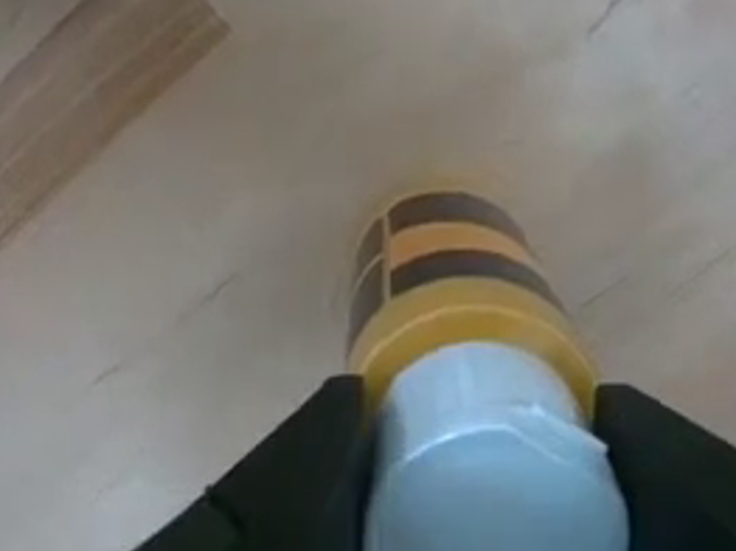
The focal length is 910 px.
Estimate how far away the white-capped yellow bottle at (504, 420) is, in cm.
9.6
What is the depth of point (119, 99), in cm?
17.6
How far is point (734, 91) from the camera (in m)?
0.178
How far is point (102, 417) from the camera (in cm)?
19.4
